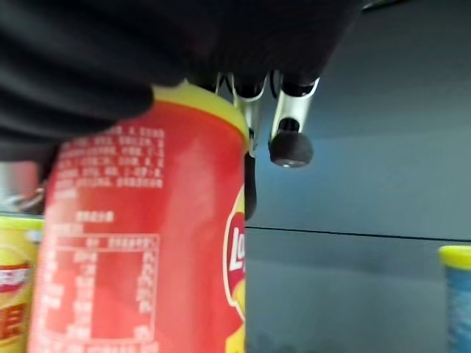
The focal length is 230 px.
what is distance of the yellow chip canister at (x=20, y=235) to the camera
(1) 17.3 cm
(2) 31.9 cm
1
